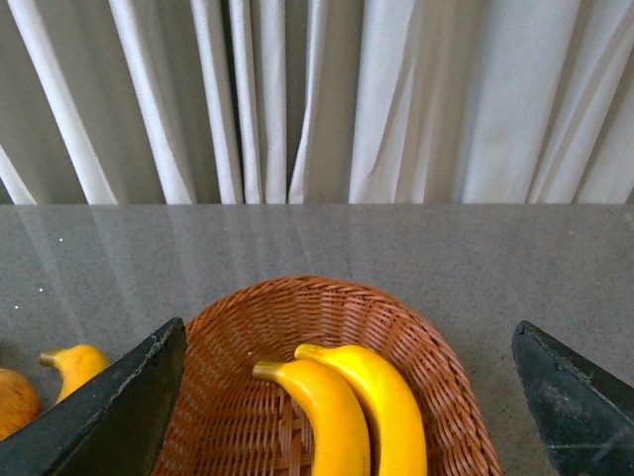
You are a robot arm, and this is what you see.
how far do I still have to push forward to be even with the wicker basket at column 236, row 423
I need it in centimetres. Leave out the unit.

12.7

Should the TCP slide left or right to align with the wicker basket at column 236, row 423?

left

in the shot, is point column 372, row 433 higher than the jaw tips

no

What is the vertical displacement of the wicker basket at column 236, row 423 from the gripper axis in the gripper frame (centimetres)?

21.9 down

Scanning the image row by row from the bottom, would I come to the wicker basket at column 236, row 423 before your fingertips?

yes

